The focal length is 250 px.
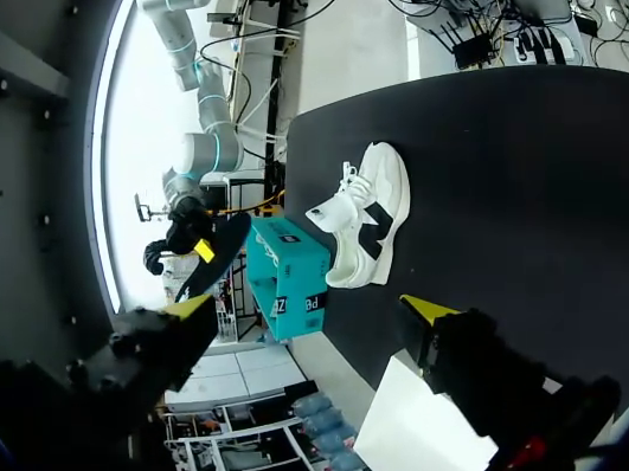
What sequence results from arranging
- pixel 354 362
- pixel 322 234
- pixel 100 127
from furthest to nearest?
pixel 100 127
pixel 322 234
pixel 354 362

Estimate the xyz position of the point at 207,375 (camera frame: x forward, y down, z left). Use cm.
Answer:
(274.4, 192.8, 139.1)

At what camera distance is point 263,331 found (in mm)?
3667

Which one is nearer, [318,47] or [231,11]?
[318,47]

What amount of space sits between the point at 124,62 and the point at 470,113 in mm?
3926

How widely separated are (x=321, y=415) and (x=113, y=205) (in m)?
3.66

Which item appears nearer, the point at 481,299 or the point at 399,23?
the point at 481,299

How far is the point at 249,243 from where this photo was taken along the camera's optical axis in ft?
3.27

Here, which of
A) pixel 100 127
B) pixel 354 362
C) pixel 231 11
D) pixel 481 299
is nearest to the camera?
pixel 481 299

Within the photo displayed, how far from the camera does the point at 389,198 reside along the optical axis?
0.42 metres

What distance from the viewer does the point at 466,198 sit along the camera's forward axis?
1.059 ft

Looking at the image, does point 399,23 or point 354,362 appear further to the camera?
point 399,23

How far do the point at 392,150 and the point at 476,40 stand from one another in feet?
2.90

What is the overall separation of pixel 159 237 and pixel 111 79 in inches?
94.05

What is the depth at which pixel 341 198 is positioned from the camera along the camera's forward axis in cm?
43.3

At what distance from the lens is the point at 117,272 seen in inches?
111.09

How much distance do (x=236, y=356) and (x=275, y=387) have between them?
79.9cm

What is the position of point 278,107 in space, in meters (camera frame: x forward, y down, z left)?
(3.210, -1.835, 0.506)

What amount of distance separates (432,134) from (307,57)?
2693 millimetres

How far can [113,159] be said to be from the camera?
2.39 m

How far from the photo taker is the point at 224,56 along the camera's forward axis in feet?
8.79

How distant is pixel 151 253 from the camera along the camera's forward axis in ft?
7.72

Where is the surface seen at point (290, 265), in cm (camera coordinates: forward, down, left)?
(65.1, 8.0, 6.2)
